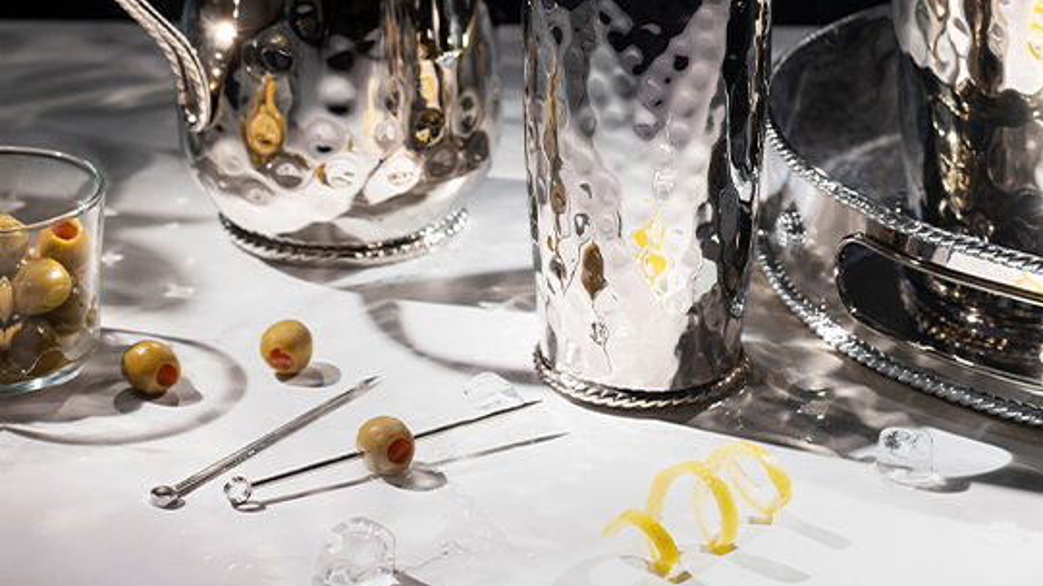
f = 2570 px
I need to know: is the yellow lemon peel near (716,492) nearer the camera than pixel (380,263) is?
A) No B) Yes
B
Estimate how far from the lens the cocktail pick near (369,448) is.
A) 376 mm B) 821 mm
B
What's the distance from my viewpoint to the cocktail shaker?
A) 1637 mm B) 6735 mm C) 3320 mm D) 807 mm
D
Find the distance between pixel (695,2) and the camera.
A) 498 mm B) 807 mm
B
how far is pixel (695,2) from the yellow lemon peel near (716,492) in real life
A) 152 mm B) 84 mm C) 47 mm
A
How far apart, point to point, are the cocktail shaker near (646,24) and pixel (228,97)?
A) 81 mm B) 124 mm C) 53 mm D) 188 mm
D
Say how far pixel (706,359) is from the cocktail pick near (369,448).
A) 119 mm B) 399 mm C) 218 mm
A
distance camera pixel (706,359)
A) 1465 mm B) 2485 mm C) 863 mm
C
